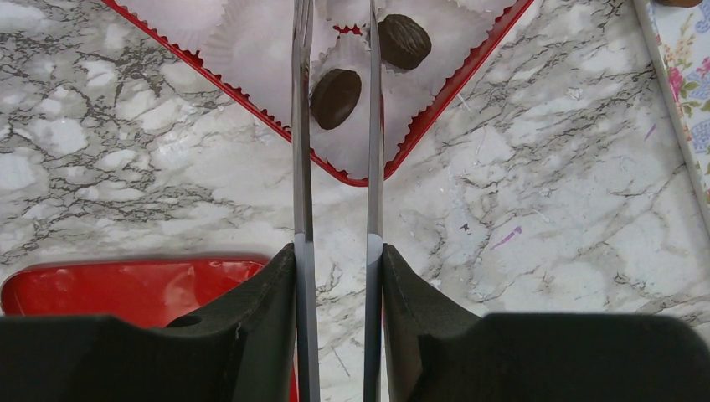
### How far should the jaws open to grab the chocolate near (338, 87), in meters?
0.025 m

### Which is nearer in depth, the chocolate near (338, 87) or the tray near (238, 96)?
the tray

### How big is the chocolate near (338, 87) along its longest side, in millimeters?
36 mm

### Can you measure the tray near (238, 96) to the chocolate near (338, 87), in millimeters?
57 mm

